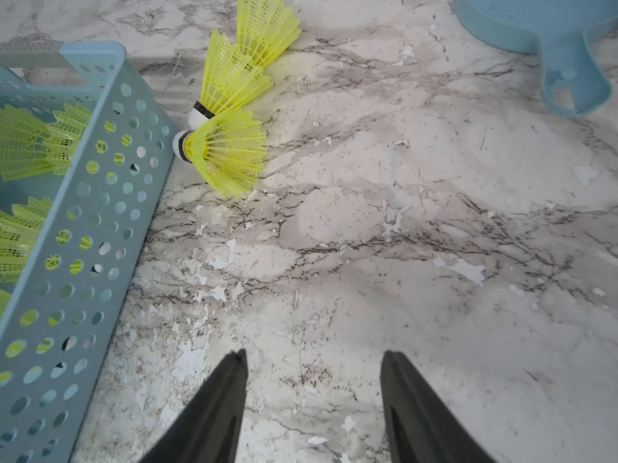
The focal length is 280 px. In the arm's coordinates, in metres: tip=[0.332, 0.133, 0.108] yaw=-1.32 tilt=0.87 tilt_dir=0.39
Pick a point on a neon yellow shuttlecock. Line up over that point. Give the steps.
Neon yellow shuttlecock: pixel (269, 31)
Spot straight below the gripper: (330, 355)
Gap right in the picture ≈ -0.045 m
Gap up in the picture ≈ 0.244 m
Picture right, in the arm's axes = (cos(yaw), sin(yaw)) = (cos(-1.32), sin(-1.32)) = (0.248, -0.969)
Picture up, in the arm's axes = (-sin(yaw), cos(yaw)) = (0.969, 0.248)
Move = gap right * picture right + gap up * picture up = -0.045 * (0.248, -0.969) + 0.244 * (0.969, 0.248) = (0.225, 0.104) m
Target = tip + move = (0.332, 0.133) + (0.225, 0.104) = (0.557, 0.237) m
Distance to move = sqrt(0.225^2 + 0.104^2) = 0.248 m
Lined up before moving (within 0.02 m)? 0.248 >= 0.02, so no
